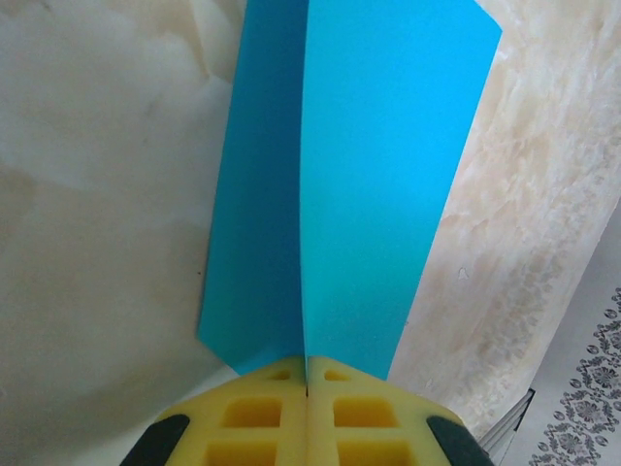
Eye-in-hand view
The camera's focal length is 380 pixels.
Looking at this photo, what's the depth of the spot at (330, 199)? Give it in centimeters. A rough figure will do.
10

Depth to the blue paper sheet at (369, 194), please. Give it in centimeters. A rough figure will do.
11

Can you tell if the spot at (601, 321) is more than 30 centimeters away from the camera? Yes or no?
yes

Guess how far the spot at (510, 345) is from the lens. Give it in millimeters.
348

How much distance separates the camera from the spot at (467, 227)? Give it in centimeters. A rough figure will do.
18

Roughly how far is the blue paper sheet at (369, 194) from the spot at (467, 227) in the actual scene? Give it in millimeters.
94

